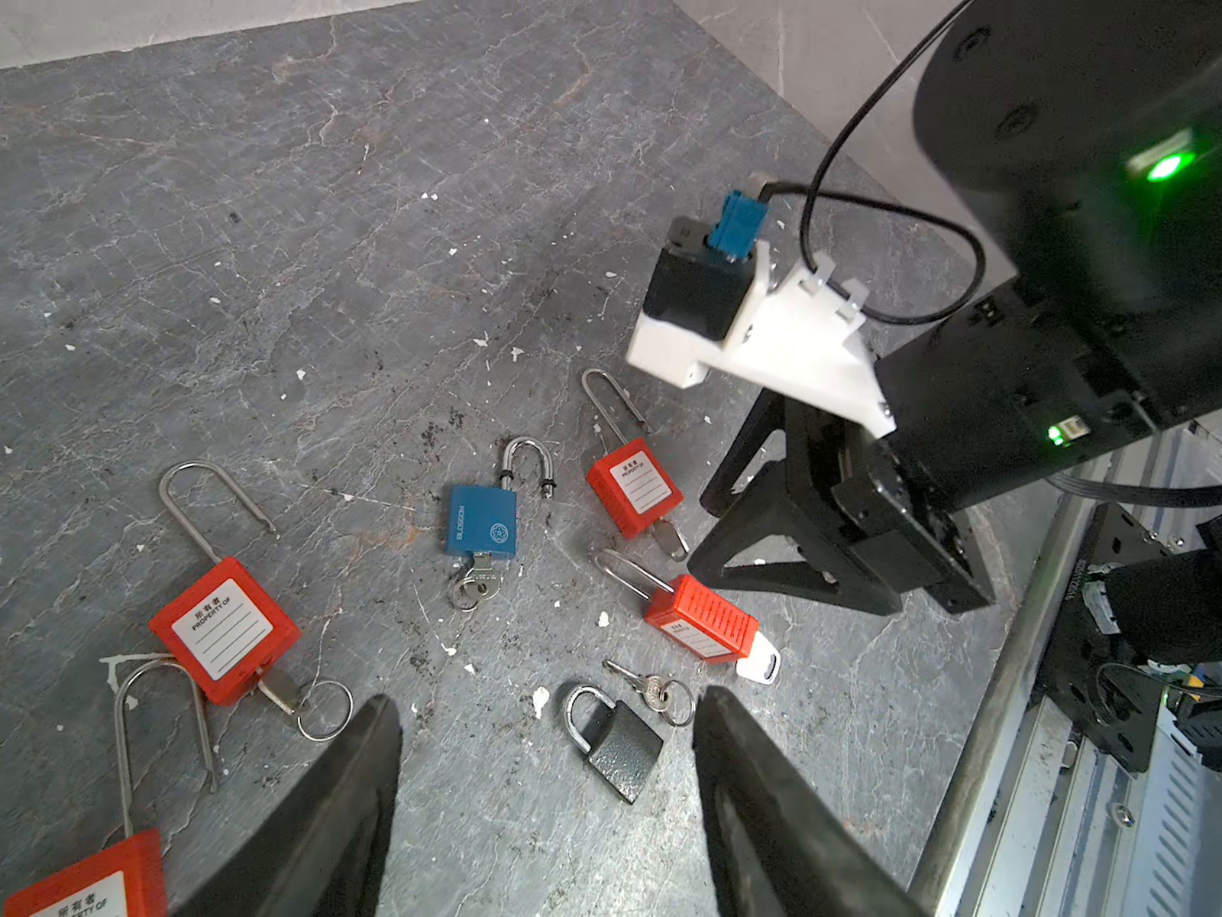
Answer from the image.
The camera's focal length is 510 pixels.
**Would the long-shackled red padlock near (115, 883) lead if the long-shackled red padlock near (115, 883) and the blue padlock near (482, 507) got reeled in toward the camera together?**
Yes

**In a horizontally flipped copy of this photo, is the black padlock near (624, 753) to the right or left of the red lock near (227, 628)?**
Left

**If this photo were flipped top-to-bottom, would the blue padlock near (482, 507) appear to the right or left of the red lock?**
Right

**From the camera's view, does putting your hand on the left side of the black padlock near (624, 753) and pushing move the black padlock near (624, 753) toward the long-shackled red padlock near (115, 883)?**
No

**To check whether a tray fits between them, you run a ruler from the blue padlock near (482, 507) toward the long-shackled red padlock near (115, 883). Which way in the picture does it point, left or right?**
Left

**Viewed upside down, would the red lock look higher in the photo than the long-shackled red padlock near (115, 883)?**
No

